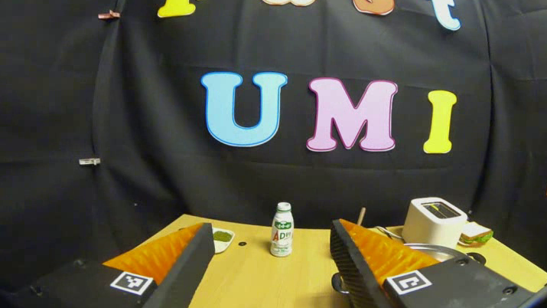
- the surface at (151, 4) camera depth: 33.8 in
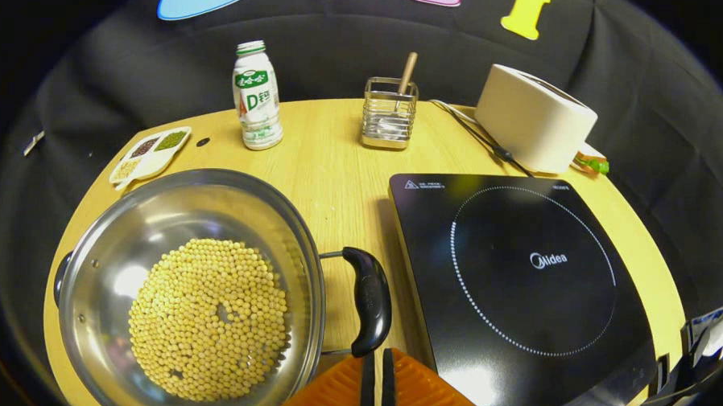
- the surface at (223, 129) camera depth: 17.8 in
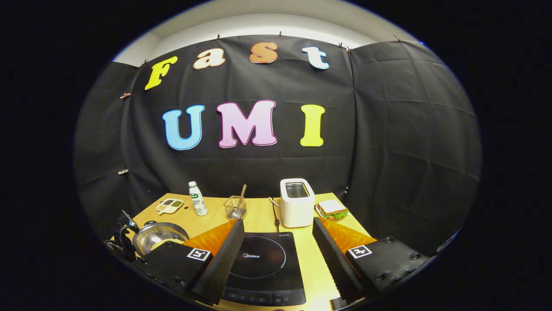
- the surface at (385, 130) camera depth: 27.1 in
